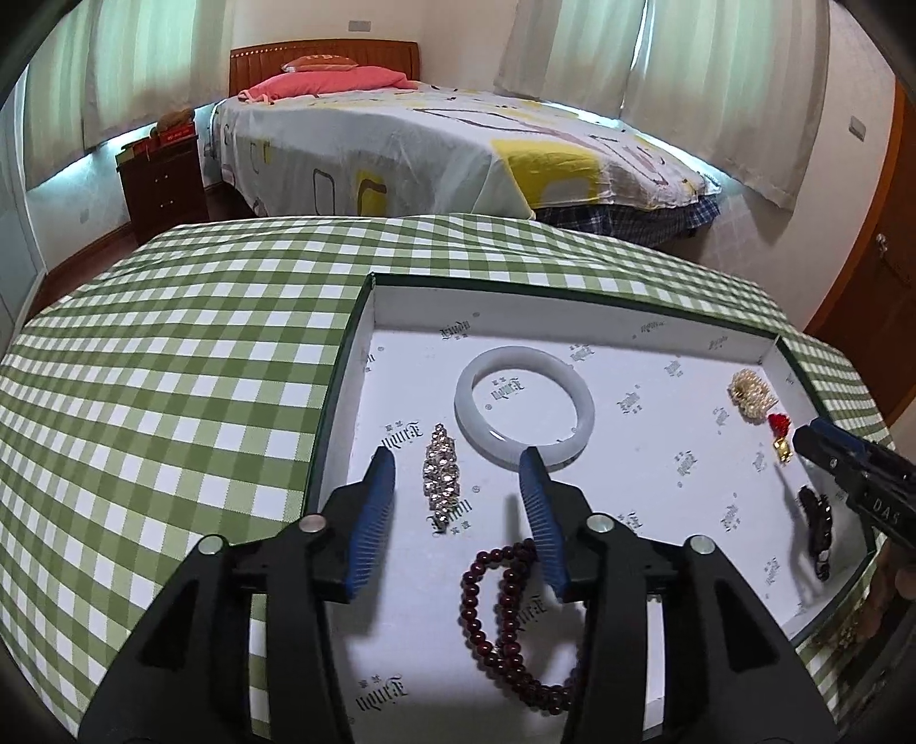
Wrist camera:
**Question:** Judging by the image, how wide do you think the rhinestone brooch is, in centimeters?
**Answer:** 1.5 cm

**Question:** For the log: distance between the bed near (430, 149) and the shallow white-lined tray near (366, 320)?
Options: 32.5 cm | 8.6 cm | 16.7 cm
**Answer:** 32.5 cm

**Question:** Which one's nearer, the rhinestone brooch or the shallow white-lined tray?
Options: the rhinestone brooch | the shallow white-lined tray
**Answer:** the rhinestone brooch

